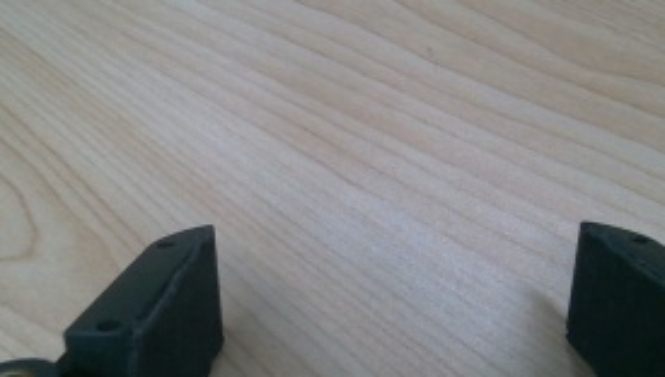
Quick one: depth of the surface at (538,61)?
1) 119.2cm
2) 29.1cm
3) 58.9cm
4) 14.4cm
4) 14.4cm
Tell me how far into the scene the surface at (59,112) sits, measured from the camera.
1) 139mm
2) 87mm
1) 139mm
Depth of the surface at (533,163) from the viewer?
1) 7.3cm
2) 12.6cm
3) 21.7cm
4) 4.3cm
2) 12.6cm
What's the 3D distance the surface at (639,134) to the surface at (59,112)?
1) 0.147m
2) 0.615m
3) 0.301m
1) 0.147m
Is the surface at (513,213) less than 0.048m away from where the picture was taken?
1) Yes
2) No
2) No
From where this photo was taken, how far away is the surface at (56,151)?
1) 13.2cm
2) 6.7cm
1) 13.2cm
